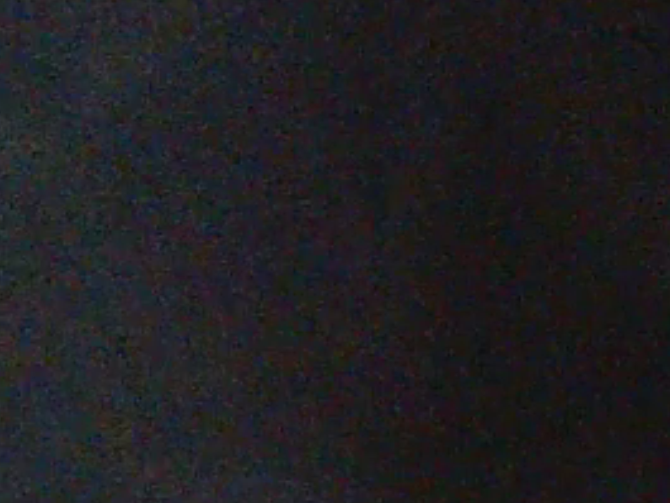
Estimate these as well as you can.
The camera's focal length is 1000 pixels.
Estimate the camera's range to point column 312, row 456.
107 mm
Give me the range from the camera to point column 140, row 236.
111 mm
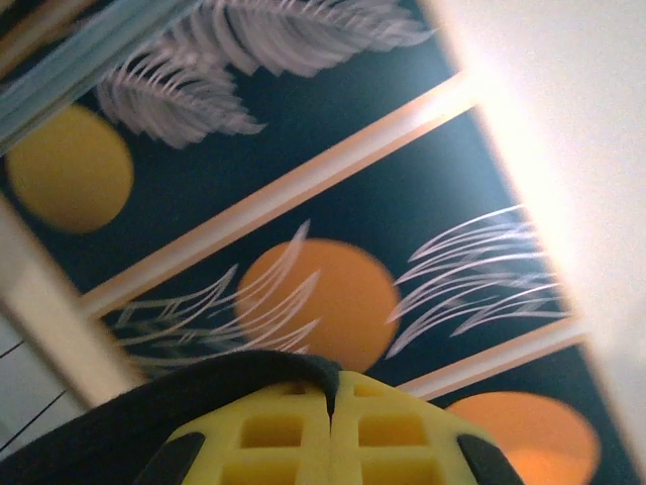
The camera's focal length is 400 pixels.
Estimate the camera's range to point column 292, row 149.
499 mm
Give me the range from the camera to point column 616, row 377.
555 mm
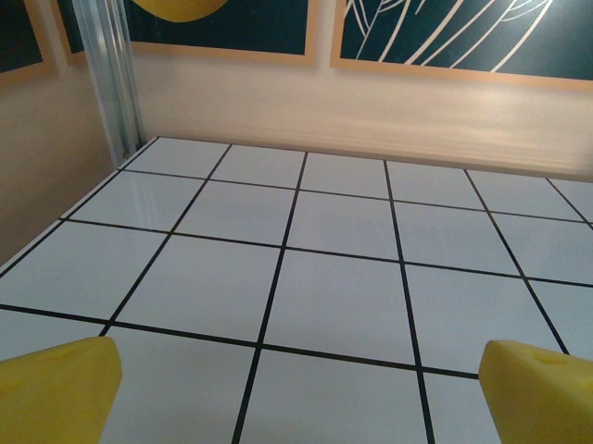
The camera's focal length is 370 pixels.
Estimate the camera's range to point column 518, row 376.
79 mm
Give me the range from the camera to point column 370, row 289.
276 mm
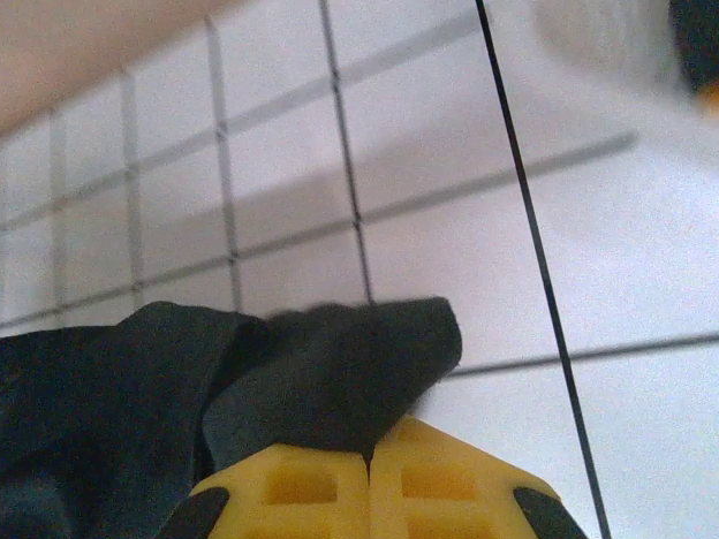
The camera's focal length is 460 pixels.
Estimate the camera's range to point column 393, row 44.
291 mm
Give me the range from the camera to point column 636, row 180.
222 mm
